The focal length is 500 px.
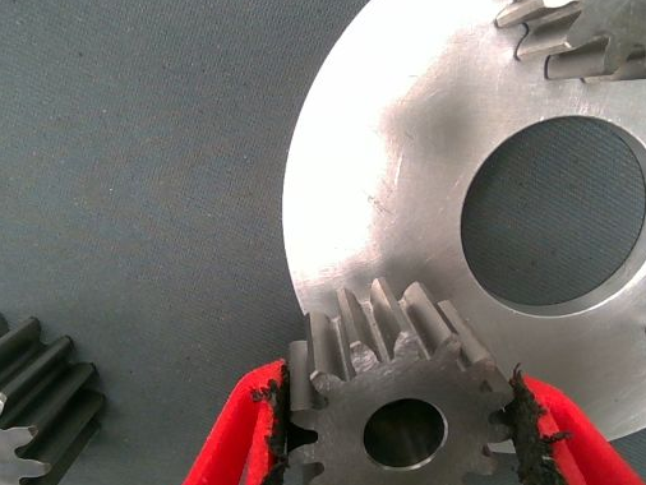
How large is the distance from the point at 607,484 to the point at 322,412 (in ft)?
0.143

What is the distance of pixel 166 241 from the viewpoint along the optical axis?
0.134 m

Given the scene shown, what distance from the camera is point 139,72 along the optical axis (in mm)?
123

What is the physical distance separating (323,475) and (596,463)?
0.146 feet

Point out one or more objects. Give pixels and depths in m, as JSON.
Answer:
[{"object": "plate", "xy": [383, 183], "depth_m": 0.122}, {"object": "smaller gear", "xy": [398, 428], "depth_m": 0.091}]

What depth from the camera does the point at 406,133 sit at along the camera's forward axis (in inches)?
4.66

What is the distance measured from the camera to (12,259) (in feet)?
0.445

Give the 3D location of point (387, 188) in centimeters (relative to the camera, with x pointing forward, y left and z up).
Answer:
(12.2, -1.6, 1.3)

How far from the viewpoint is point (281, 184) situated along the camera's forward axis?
0.128 meters

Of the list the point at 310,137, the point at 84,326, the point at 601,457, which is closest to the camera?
the point at 601,457

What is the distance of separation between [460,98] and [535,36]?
2.0 cm

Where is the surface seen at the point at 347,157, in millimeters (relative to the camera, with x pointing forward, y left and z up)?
(120, -6, 20)

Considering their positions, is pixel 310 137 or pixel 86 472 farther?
pixel 86 472

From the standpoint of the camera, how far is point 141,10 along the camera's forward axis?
119mm

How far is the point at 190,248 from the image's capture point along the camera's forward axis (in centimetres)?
13.4

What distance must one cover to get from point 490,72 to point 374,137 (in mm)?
30

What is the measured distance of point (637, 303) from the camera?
0.128 meters

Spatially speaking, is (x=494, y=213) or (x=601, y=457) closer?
(x=601, y=457)
